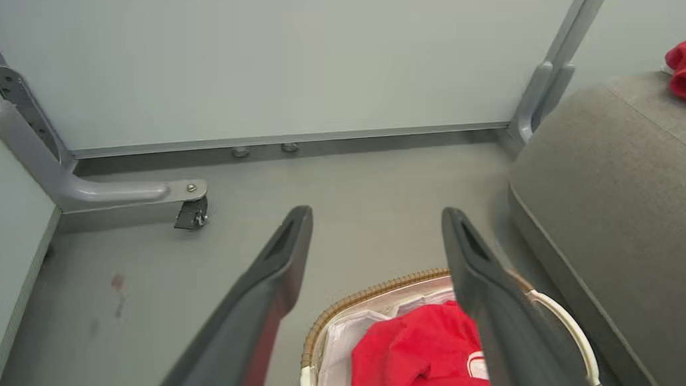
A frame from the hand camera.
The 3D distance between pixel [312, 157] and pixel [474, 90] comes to 38.8 cm.
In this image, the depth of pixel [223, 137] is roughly 63.6 cm.
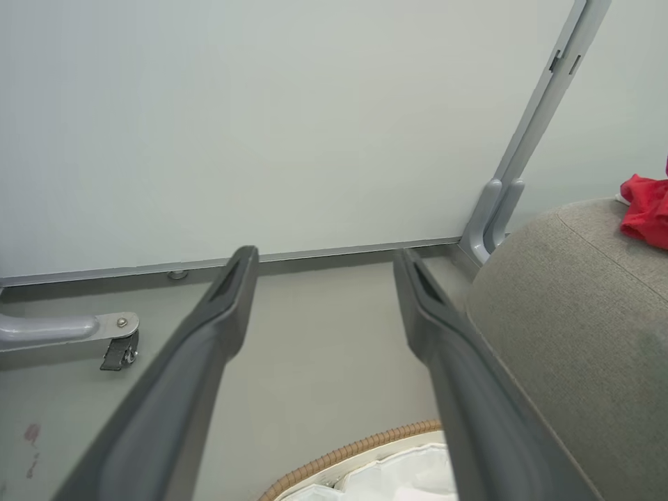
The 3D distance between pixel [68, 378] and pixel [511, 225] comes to 96.8 cm.
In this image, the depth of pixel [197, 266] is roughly 62.7 cm.
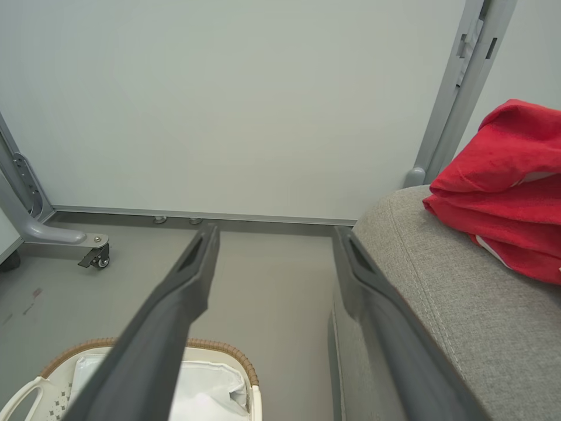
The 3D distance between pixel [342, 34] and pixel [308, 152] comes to 23.3 cm.
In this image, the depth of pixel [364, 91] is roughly 56.4 cm.
